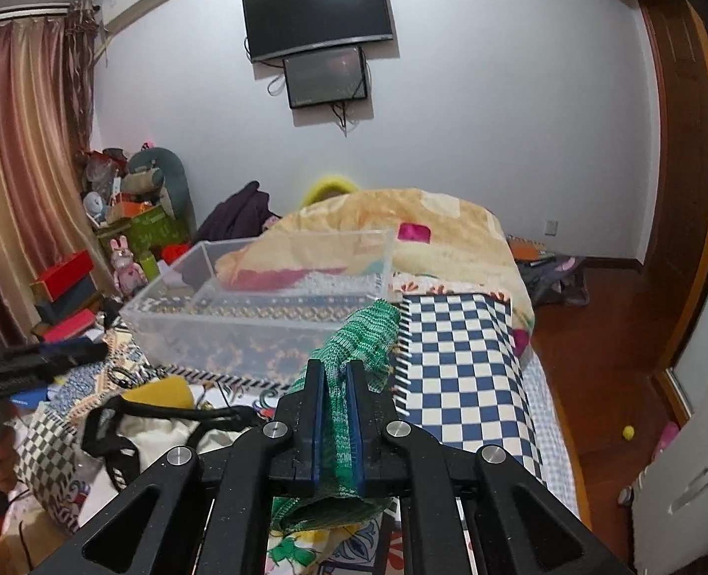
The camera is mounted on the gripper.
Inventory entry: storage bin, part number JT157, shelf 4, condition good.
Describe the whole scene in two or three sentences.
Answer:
A black gripper is holding a knitted item above a cluttered bed in a bedroom. A transparent plastic box and various fabrics lie on the bed, with a rumpled blanket behind them. Curtains and a pile of belongings are on the left, and a wooden door is on the right.
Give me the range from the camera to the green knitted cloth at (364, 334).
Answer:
about 0.14 metres
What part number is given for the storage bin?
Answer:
JT157
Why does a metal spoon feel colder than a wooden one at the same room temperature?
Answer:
Metal conducts heat away from your hand faster than wood does.
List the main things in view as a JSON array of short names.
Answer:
["clear plastic box", "green knitted item", "checkered cloth", "bed", "blanket", "curtain", "wall-mounted screen", "pink rabbit toy", "wooden door", "black gripper"]
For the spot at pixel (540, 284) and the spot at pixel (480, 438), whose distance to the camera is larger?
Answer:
the spot at pixel (540, 284)
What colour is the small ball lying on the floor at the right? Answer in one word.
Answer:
Yellow
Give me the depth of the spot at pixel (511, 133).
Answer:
about 1.32 metres
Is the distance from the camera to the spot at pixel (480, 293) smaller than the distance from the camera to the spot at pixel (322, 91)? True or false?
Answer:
true
